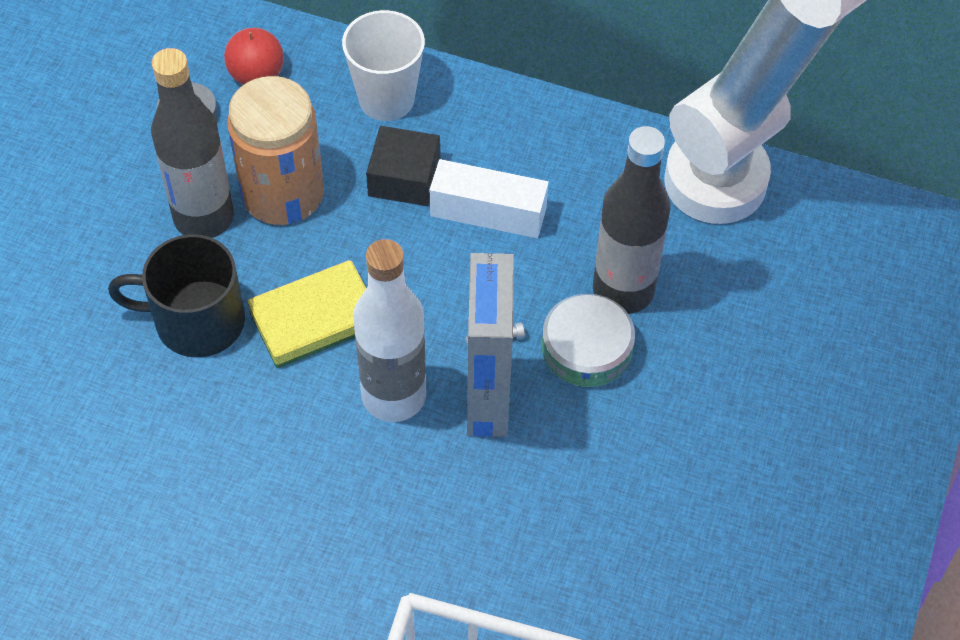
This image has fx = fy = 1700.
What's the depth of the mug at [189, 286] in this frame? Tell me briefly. About 162cm.
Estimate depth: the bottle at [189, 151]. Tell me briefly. Approximately 153cm.
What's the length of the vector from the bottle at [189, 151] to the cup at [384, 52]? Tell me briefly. Just about 28cm.
